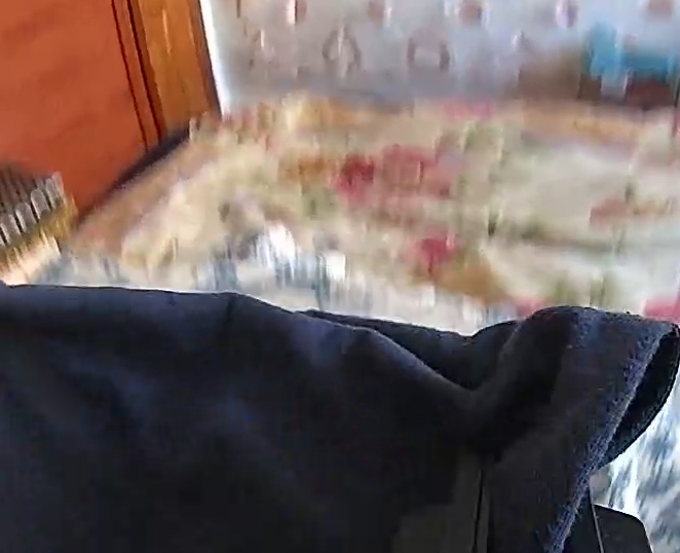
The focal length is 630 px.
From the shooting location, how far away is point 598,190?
102.7cm

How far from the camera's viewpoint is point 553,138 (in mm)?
1211

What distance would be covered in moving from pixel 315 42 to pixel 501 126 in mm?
1112

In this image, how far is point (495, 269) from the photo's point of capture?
87.3cm

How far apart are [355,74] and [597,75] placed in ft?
2.777

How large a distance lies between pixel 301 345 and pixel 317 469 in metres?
0.036

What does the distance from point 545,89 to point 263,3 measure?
1.054m

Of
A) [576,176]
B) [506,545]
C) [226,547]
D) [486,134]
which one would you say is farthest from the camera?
[486,134]

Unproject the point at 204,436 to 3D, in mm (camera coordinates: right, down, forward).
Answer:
(-36, 39, 159)

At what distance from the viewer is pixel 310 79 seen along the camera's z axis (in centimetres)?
227.2

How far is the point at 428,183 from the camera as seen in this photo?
1.148 m

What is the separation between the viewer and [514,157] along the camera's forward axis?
1.177 metres

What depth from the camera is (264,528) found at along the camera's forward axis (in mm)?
137

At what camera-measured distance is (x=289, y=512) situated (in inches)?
5.32

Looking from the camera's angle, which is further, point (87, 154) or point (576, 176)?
point (87, 154)

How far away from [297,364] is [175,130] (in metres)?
1.471

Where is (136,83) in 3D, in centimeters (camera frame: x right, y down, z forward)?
(-49.0, -43.3, 139.3)

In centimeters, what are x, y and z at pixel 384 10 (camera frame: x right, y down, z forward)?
(10.9, -87.4, 200.8)

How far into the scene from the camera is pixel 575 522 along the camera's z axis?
0.268 feet

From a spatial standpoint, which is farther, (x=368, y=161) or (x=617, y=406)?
(x=368, y=161)

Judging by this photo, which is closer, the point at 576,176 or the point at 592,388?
the point at 592,388

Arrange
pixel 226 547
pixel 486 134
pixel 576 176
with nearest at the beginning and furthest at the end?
pixel 226 547 < pixel 576 176 < pixel 486 134

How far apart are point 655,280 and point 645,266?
0.115ft
